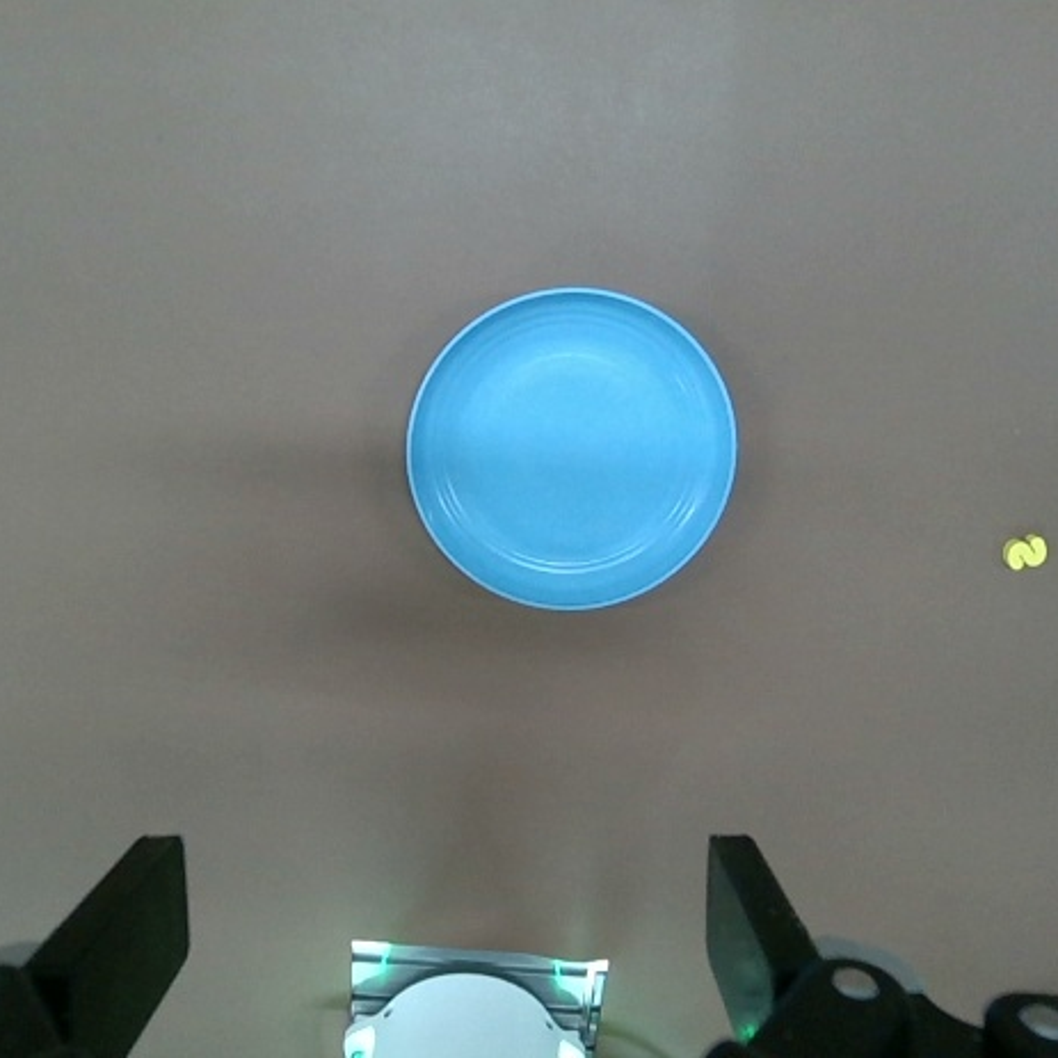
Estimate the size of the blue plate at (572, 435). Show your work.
Actual span ≈ 19.6 cm
Edges: (456, 563), (687, 332)
Span in pixels = sqrt((687 - 456)^2 + (563 - 332)^2) = 327 px
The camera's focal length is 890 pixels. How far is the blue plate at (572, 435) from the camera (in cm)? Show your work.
Depth = focal length * actual span / span in pixels = 890 * 19.6 / 327 = 53.3 cm
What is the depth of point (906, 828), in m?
0.637
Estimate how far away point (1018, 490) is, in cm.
56.2
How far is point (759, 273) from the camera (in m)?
0.522
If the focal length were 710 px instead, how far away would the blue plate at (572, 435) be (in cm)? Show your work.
Depth = focal length * actual span / span in pixels = 710 * 19.6 / 327 = 42.6 cm
